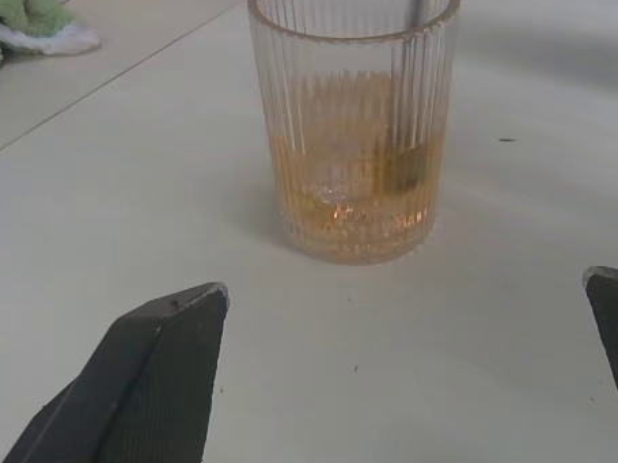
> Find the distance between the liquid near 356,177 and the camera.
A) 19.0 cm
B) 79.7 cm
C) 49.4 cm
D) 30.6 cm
A) 19.0 cm
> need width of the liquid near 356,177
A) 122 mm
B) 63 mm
B) 63 mm
